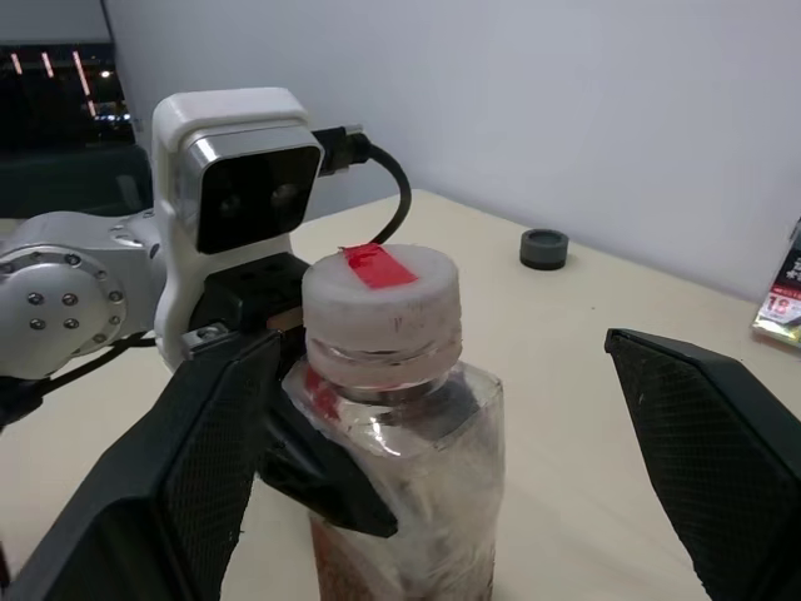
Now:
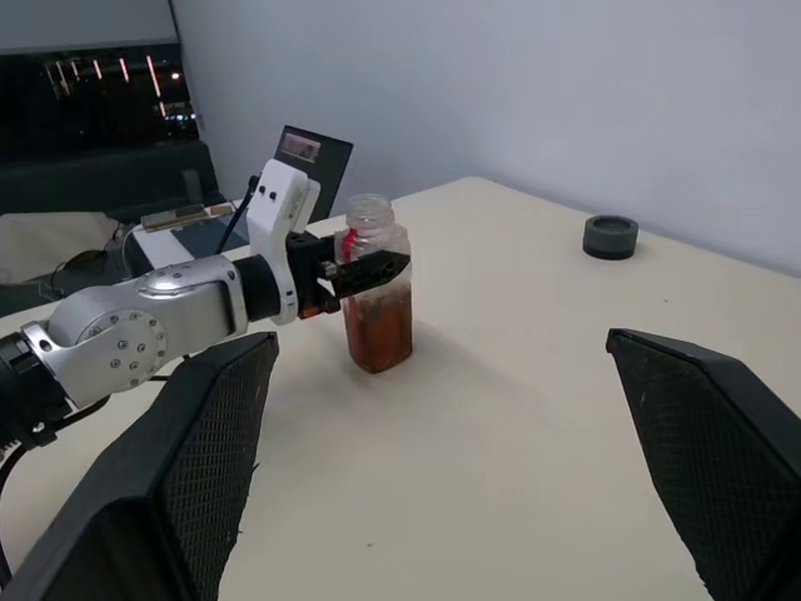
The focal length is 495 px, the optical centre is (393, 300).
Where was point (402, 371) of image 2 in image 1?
hidden
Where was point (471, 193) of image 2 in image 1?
[414, 205]
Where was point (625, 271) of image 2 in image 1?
[558, 281]
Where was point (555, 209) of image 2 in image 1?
[493, 222]
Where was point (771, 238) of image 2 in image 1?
[682, 251]
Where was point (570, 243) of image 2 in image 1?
[506, 255]
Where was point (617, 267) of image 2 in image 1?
[551, 278]
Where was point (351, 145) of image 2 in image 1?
hidden
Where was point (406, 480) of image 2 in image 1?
hidden
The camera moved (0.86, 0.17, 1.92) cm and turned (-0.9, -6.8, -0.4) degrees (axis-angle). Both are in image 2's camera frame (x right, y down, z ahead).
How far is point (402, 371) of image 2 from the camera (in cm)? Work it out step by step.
Match in image 1: hidden, so can't triangulate
Depth: about 44.3 cm
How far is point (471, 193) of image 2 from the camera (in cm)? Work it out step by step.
Match in image 1: (414, 205)
Lens distortion: small
With the camera's turn undone = (414, 205) rotated by (0.9, 6.8, 0.4) degrees = (474, 196)
Parallax in x = 474 - 471 = 3 px, too small to triangulate
Depth: about 82.0 cm
